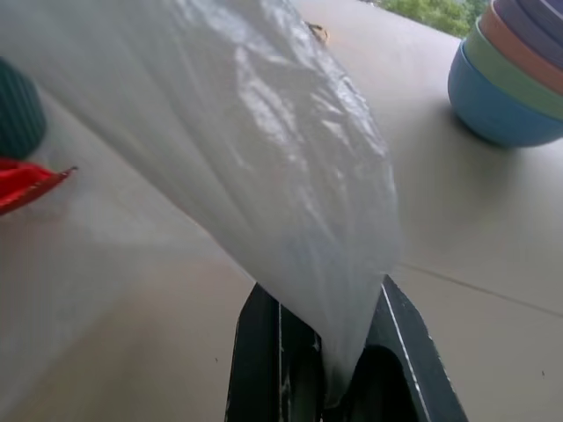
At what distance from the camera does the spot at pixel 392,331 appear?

6.1 cm

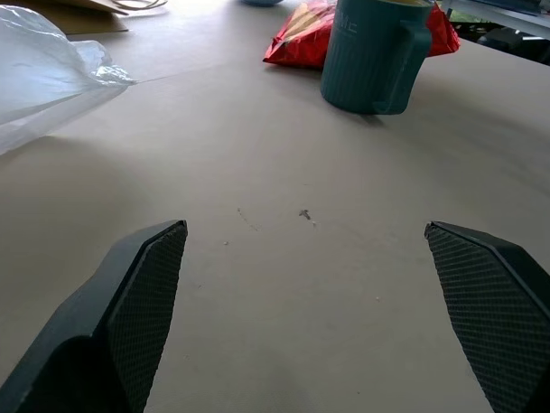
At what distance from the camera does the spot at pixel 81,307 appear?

6.1 cm

